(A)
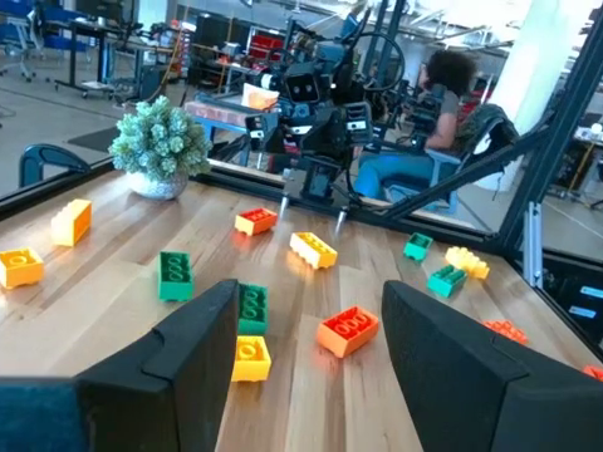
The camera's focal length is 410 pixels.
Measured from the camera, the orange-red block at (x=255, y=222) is 59.2 cm away.
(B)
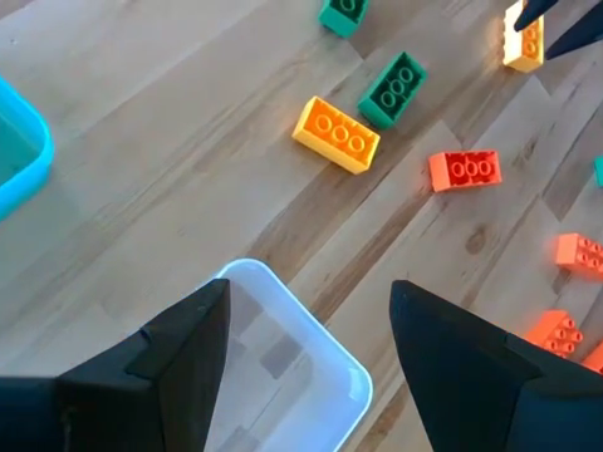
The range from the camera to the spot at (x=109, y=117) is 28.2 cm.
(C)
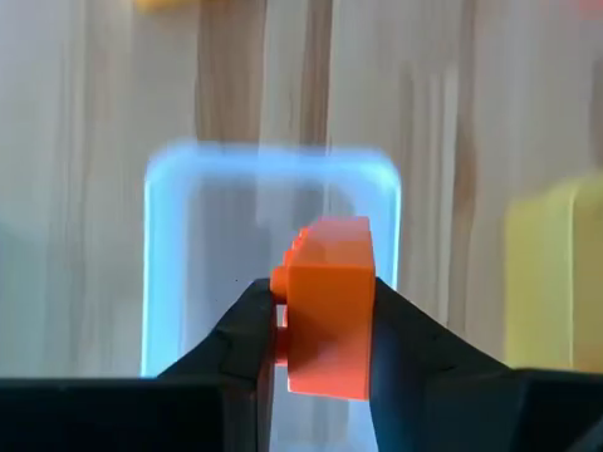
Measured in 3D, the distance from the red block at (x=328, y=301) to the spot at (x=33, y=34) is 28.6 cm.
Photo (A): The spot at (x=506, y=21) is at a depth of 347.1 cm.
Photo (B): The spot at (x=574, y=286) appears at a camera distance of 44.7 cm.
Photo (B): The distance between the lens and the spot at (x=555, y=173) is 45.8 cm.
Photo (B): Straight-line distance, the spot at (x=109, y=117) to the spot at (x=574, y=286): 48.1 cm.
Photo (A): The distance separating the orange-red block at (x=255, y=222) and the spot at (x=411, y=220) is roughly 34.9 cm.
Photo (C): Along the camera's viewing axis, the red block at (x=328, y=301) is 8.8 cm out.
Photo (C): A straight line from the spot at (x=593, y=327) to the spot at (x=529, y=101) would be 16.3 cm long.
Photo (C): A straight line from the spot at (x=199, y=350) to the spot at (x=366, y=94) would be 24.7 cm long.
